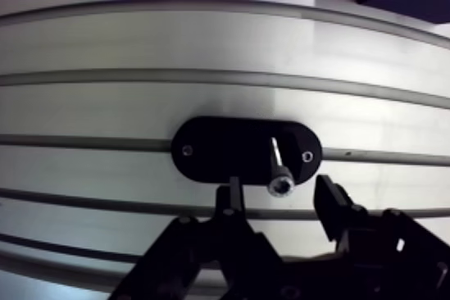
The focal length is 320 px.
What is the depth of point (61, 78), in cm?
20.9
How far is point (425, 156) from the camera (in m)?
0.23
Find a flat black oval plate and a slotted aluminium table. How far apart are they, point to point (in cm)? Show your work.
Flat black oval plate: pixel (223, 147), depth ≈ 21.0 cm
Slotted aluminium table: pixel (84, 50), depth ≈ 20.0 cm
Difference in the image plane ≈ 12.2 cm
Depth difference = 21.0 − 20.0 = 1.0 cm
Distance = √(difference in the image plane² + depth difference²) = √(12.2² + 1.0²) = 12.2 cm
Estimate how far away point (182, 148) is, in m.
0.21
